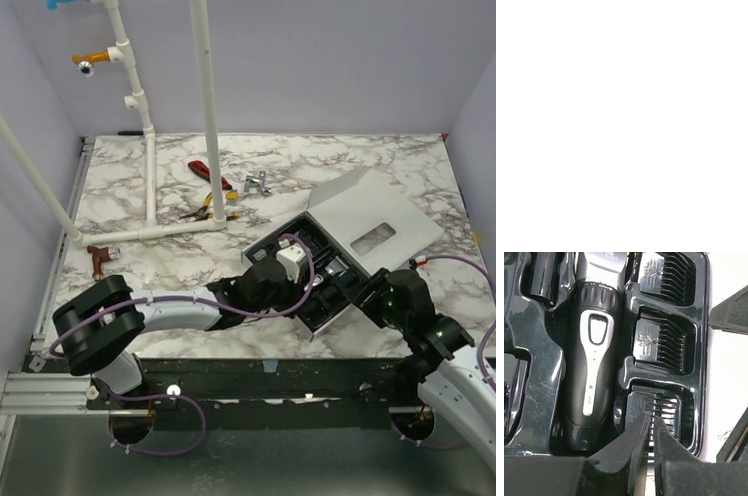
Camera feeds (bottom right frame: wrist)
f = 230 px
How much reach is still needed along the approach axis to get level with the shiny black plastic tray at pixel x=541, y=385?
~1.7 cm
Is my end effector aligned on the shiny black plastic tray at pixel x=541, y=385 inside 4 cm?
no
